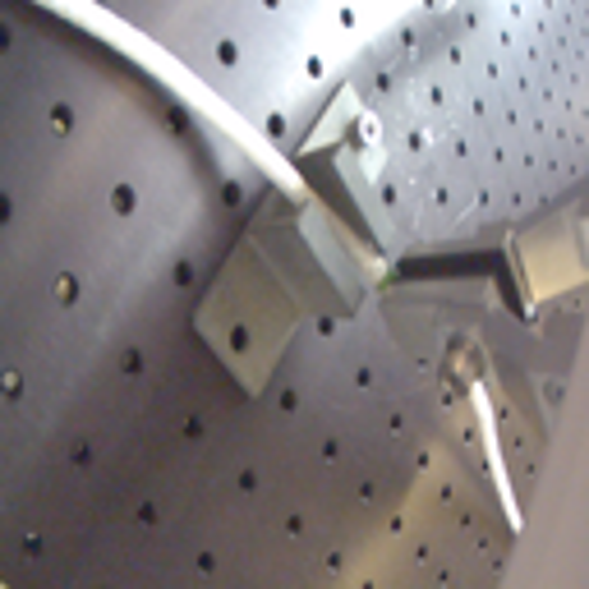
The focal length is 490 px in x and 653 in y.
From the camera, how far is the fixture seen at (287, 278)?
Answer: about 15 centimetres
In terms of distance from the camera, by what margin does the surface at (480, 398) exceed the surface at (48, 85)?
Answer: about 10 centimetres
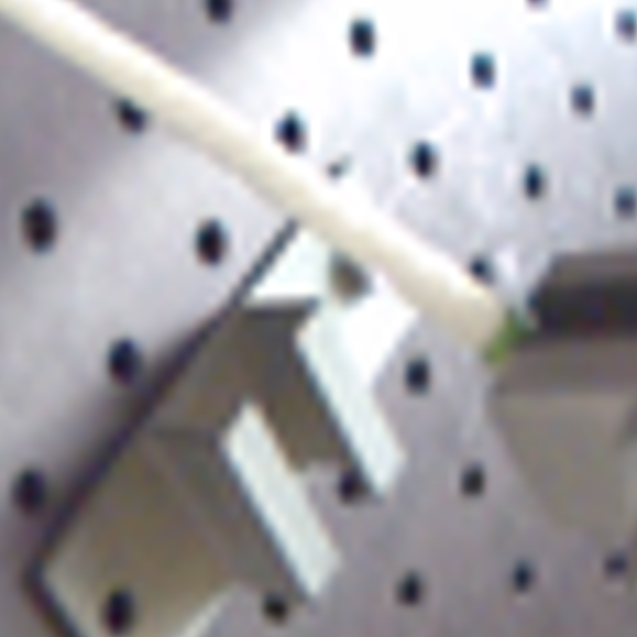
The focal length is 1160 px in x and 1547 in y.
From the camera, how far is the surface at (422, 93)?
Answer: about 25 centimetres
In terms of distance from the camera, by what margin does the surface at (565, 598) exceed the surface at (356, 137)?
Answer: about 4 centimetres
